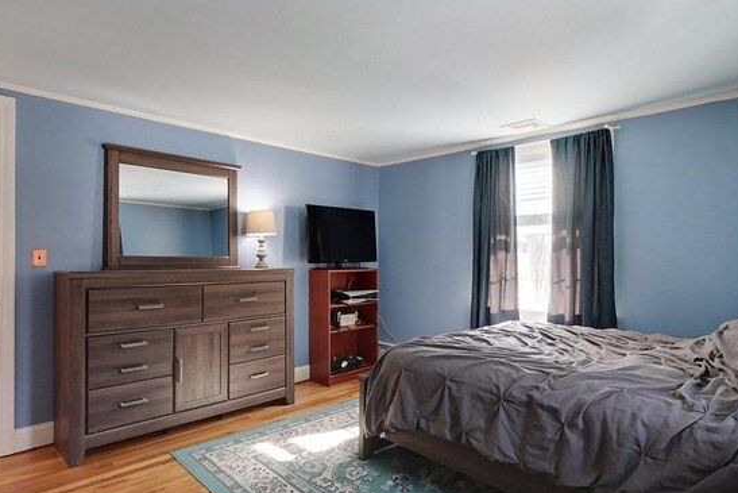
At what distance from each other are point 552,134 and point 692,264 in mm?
1476

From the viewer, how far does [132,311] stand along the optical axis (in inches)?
107

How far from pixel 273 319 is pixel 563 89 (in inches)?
106

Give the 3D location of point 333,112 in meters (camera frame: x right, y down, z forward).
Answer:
(-0.27, -1.02, 3.30)

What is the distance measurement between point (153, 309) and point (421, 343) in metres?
1.76

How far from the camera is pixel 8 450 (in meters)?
2.62

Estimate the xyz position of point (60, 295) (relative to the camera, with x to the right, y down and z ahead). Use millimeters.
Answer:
(-1948, 307, 2662)

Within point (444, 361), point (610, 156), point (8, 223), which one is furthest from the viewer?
point (610, 156)

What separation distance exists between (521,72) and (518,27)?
0.55m

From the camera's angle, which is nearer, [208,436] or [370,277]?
[208,436]

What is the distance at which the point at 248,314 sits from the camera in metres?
3.31

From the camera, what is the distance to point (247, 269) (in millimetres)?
3532

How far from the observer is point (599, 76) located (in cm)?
269

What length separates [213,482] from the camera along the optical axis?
227 cm

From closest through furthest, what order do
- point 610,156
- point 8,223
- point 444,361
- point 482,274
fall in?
1. point 444,361
2. point 8,223
3. point 610,156
4. point 482,274

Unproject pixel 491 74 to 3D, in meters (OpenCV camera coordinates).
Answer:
(0.74, -1.04, 2.66)

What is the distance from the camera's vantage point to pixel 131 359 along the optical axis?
2.72m

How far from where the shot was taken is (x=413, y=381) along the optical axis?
2.26 m

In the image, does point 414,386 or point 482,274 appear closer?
point 414,386

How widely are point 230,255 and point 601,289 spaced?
3.01 metres

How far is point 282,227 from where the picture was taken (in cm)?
418

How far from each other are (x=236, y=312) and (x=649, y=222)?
10.4 ft

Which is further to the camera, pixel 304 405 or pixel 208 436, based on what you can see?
pixel 304 405
